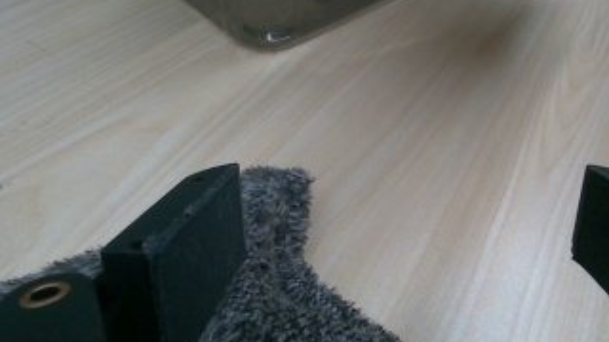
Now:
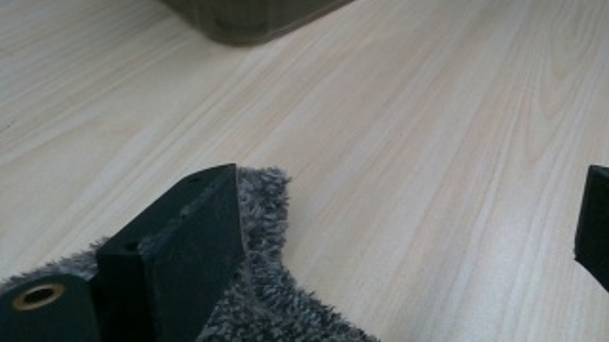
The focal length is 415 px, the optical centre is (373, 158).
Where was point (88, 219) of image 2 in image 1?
[121, 211]
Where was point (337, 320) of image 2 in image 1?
[357, 315]
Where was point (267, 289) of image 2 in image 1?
[290, 283]
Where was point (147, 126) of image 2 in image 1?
[177, 125]
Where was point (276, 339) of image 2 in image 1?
[303, 328]
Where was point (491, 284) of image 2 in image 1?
[506, 287]
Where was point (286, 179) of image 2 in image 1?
[309, 179]
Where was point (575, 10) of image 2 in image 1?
[592, 23]
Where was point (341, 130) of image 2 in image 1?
[361, 134]
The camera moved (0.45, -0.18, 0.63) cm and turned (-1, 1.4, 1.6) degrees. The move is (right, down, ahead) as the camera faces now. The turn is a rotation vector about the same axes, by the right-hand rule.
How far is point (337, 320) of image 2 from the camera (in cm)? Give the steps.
Same point in image 1: (357, 315)
Lens distortion: small
Without the rotation = (357, 315) rotated by (1, -1.4, -1.6) degrees = (351, 307)
Shift in x = 351 - 337 = 14 px
Pixels from centre = 351 - 373 = -22 px
Depth = (focal length * move right - pixels from centre * move ahead) / shift = (415 * 0.45 - (-22) * 0.63) / 14 = (186.75 - (-13.86)) / 14 = 200.61 / 14 = 14.3 cm
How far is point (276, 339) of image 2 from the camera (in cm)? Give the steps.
Same point in image 1: (303, 328)
Lens distortion: small
Without the rotation = (303, 328) rotated by (1, -1.4, -1.6) degrees = (298, 322)
Shift in x = 298 - 276 = 22 px
Pixels from centre = 298 - 373 = -75 px
Depth = (focal length * move right - pixels from centre * move ahead) / shift = (415 * 0.45 - (-75) * 0.63) / 22 = (186.75 - (-47.25)) / 22 = 234 / 22 = 10.6 cm
